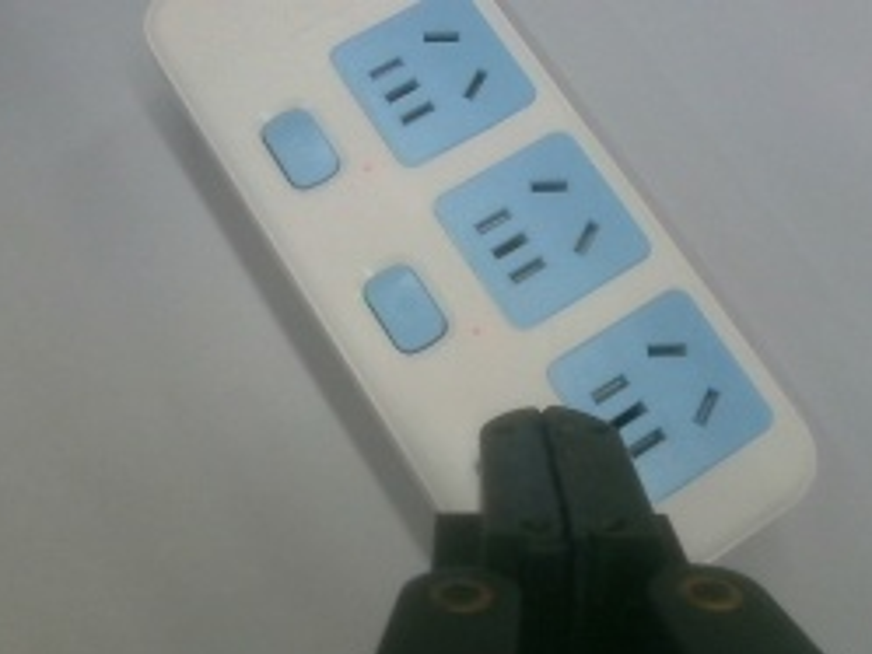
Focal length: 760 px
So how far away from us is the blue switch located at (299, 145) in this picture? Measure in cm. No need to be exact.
About 16 centimetres from the camera.
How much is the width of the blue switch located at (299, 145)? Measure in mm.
That'd be about 12 millimetres.
